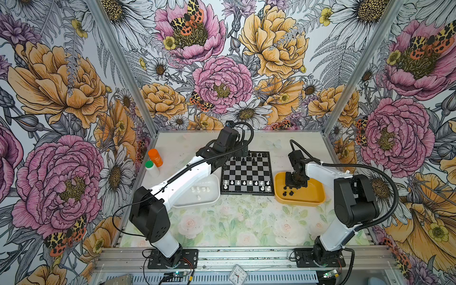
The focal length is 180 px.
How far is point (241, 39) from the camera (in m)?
0.856
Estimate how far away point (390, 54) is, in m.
0.780
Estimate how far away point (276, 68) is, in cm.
96.4
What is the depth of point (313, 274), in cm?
71.9
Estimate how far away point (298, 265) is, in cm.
73.4
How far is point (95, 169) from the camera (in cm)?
74.1
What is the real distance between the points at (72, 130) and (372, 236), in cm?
133.6
